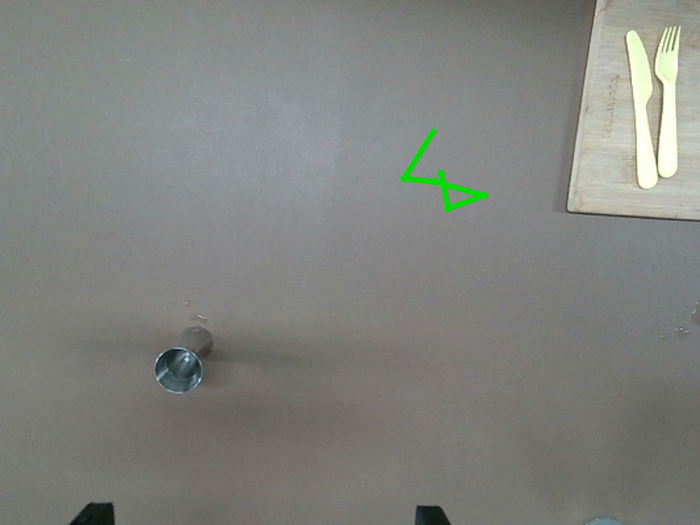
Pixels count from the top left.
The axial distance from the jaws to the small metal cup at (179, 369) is 36 cm.
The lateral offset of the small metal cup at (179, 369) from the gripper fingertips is 11 cm to the left.
